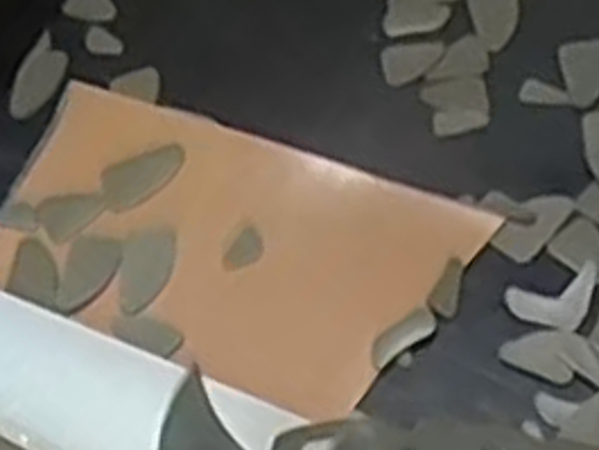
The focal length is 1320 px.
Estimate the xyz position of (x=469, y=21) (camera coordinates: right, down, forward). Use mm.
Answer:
(76, -91, 595)

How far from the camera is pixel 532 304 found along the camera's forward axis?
516mm

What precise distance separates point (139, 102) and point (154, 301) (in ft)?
0.307

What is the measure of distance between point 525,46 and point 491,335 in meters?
0.143

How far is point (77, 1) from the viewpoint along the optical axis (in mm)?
613

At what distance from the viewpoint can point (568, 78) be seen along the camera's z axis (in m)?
0.574

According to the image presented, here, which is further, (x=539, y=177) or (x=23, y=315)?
(x=539, y=177)

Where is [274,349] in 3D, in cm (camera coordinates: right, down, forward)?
(-1.0, 4.8, 51.2)

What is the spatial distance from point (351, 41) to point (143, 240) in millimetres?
136

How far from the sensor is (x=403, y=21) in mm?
598

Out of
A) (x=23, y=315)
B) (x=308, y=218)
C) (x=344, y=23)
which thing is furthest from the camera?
(x=344, y=23)

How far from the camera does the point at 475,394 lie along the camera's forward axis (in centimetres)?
49.9

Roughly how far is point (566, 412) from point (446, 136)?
13.4cm

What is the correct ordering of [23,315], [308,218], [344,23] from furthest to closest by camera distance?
[344,23] > [308,218] > [23,315]

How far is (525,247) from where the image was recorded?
529mm

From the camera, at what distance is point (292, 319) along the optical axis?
518 millimetres

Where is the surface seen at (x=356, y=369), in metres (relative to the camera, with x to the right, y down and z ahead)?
(0.022, 0.055, 0.505)

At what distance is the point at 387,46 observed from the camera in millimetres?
592

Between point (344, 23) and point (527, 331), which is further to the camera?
point (344, 23)

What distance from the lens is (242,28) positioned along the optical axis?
1.982 ft

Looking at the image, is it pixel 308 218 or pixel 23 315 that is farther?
pixel 308 218

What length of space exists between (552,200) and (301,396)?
13.3 centimetres

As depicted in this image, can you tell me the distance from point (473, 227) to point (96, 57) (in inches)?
7.51
